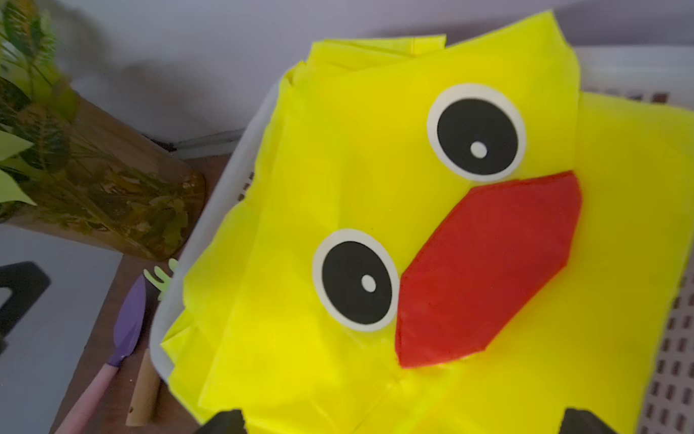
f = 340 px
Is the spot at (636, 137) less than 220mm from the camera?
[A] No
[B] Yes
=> B
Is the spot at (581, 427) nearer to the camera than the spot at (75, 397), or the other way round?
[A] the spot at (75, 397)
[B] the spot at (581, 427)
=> B
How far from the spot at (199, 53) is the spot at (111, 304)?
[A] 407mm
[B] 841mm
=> A
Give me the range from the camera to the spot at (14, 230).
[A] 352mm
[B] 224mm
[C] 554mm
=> C
